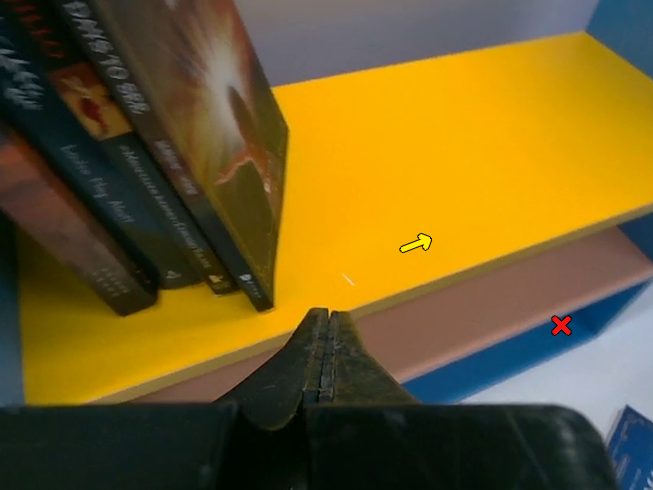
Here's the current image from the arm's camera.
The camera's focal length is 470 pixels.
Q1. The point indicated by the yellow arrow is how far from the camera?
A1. about 10.5 inches

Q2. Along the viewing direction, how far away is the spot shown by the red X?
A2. about 20.9 inches

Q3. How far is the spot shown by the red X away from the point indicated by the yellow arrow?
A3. about 14.0 inches

